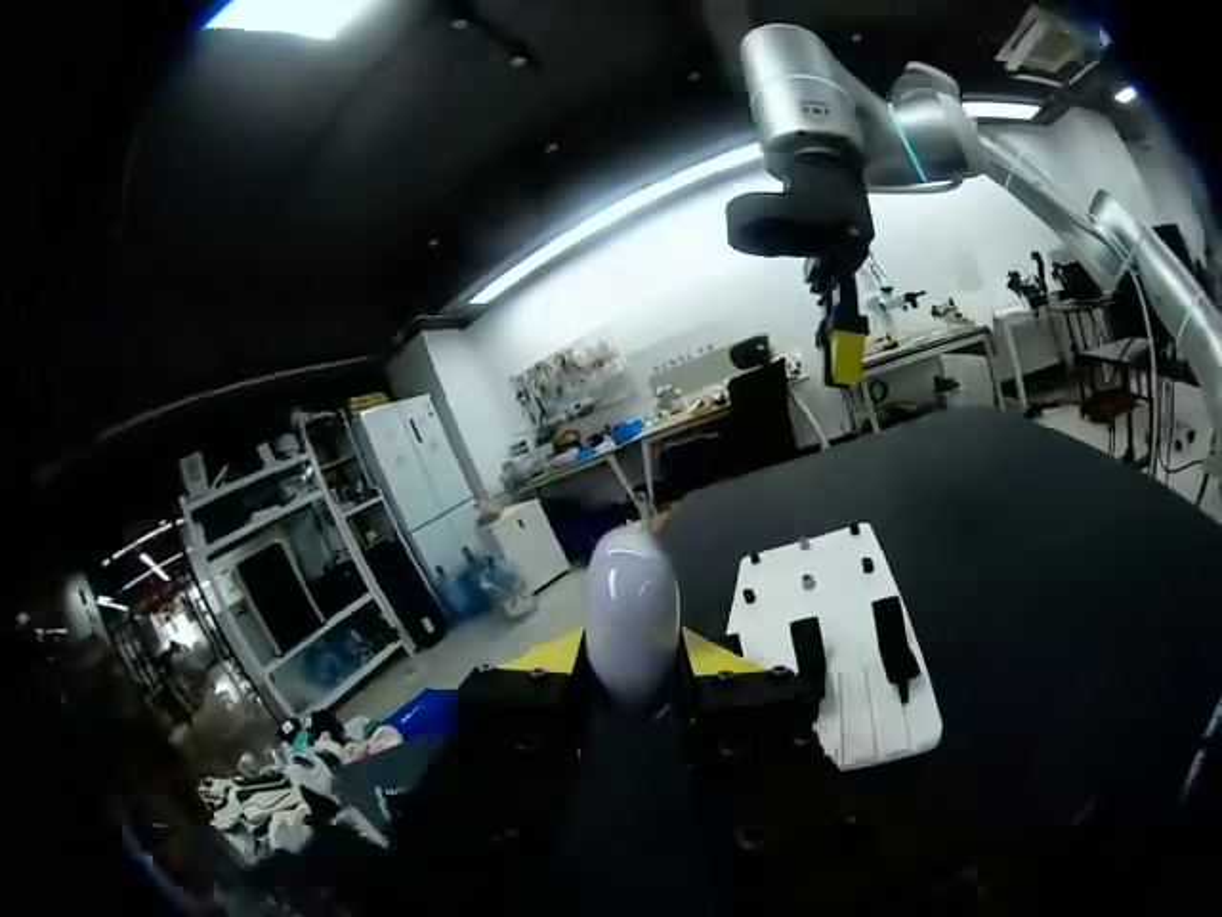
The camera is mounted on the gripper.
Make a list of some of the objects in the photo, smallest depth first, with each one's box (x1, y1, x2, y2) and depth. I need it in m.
1. white plastic board: [727, 523, 943, 770]; 0.183 m
2. white workbench: [846, 325, 1004, 432]; 1.799 m
3. black office chair: [724, 336, 798, 474]; 2.114 m
4. white cabinet: [485, 501, 569, 592]; 2.817 m
5. white workbench: [516, 376, 831, 518]; 2.871 m
6. white refrigerator: [355, 395, 483, 581]; 2.998 m
7. white cabinet: [399, 395, 472, 512]; 3.326 m

